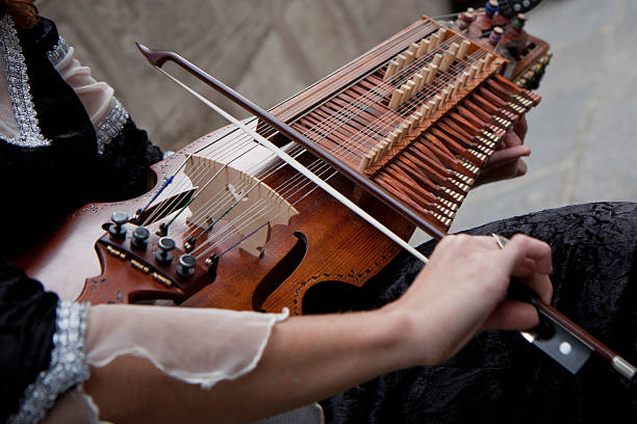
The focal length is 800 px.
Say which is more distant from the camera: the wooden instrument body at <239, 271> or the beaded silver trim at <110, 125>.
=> The beaded silver trim
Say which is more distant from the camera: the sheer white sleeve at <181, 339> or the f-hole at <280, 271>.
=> The f-hole
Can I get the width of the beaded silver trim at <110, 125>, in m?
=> About 0.026m
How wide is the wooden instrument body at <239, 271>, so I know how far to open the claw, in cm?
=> About 19.0cm
